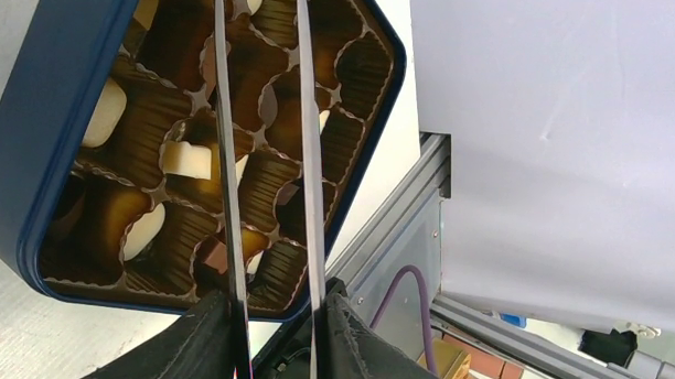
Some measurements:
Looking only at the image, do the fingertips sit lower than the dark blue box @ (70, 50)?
Yes
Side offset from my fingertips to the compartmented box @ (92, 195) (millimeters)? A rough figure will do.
Left: 82 millimetres
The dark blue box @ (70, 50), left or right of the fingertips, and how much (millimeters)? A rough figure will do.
Left: 72 millimetres
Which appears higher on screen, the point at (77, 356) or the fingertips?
The fingertips
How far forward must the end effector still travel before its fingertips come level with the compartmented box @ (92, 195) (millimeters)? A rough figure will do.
64 millimetres
